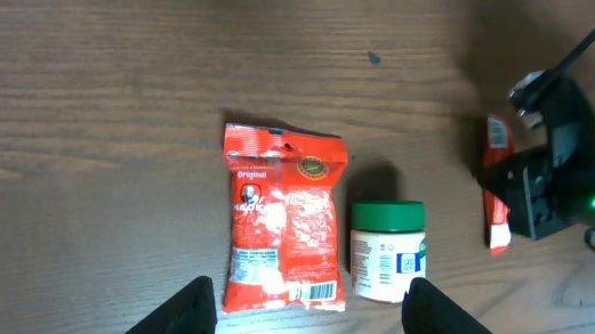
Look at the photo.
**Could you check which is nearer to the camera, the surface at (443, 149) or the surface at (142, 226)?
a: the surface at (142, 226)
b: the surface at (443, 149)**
a

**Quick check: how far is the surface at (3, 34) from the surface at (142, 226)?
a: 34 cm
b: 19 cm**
b

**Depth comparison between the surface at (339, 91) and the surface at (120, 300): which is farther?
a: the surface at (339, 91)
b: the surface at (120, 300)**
a

